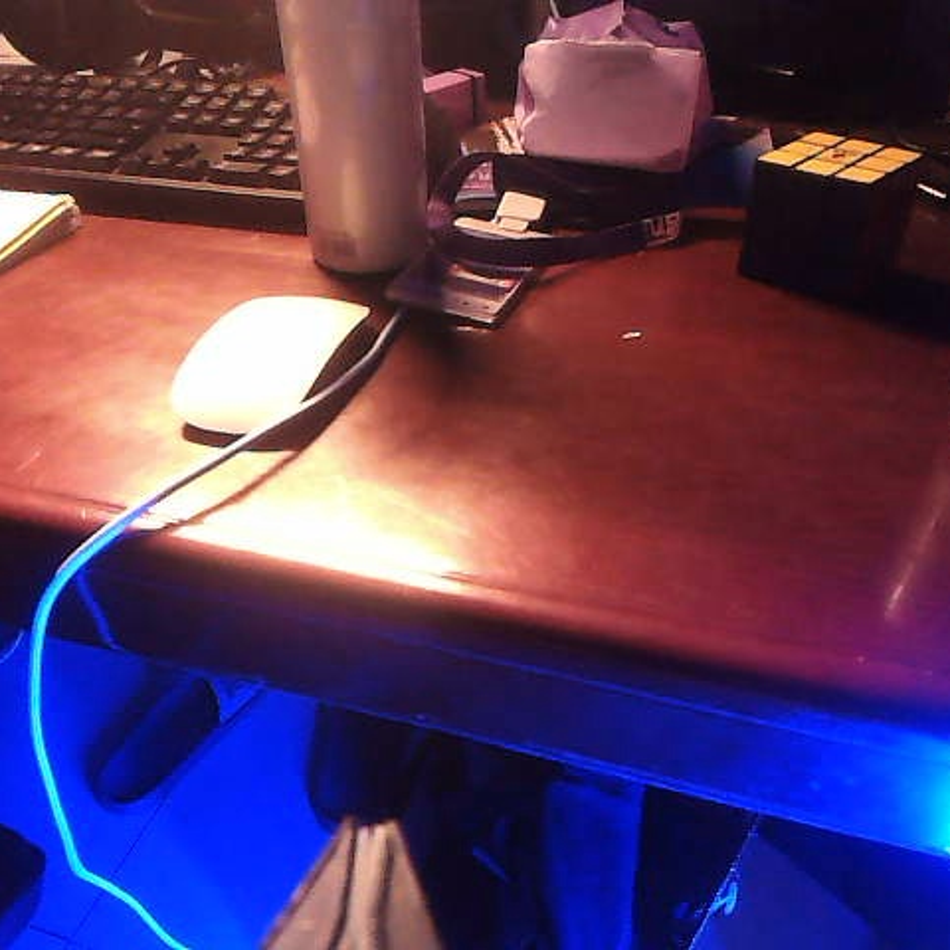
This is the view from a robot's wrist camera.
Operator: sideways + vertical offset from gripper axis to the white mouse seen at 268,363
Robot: Go 7.3 centimetres left and 6.0 centimetres down.
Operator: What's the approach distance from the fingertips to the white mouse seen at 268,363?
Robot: 28.5 centimetres.
